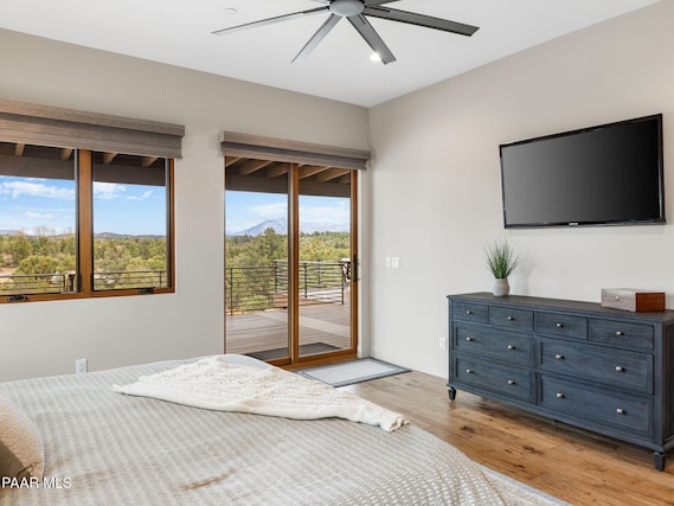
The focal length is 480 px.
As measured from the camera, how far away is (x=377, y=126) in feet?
17.3

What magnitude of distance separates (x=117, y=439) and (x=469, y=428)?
2.45 meters

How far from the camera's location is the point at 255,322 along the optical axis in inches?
185

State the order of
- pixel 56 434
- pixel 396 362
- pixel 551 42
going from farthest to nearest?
1. pixel 396 362
2. pixel 551 42
3. pixel 56 434

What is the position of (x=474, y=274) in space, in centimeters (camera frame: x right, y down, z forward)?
(120, 19, 421)

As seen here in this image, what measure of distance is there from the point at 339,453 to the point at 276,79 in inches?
149

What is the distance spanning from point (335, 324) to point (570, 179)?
2787 mm

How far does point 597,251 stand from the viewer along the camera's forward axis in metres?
3.37

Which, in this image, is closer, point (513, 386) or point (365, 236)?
point (513, 386)

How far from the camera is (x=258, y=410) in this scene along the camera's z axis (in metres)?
1.80

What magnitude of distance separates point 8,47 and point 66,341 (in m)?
2.17

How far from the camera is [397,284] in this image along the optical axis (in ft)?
16.5

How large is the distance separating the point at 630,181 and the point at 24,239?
4247 millimetres

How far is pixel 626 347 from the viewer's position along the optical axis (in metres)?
2.79

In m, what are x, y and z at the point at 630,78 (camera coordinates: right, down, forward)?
(1.94, -1.15, 3.19)

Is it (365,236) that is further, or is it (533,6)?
(365,236)

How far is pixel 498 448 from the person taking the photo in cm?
298

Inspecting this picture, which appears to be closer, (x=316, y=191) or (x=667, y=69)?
(x=667, y=69)

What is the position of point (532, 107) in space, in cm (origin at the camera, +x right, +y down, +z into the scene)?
(152, -114, 377)

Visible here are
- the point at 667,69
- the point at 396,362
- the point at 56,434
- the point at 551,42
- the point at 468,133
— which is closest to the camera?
the point at 56,434

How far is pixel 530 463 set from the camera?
109 inches

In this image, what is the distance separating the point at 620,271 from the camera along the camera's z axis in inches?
128

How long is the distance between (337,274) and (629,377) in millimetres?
3030
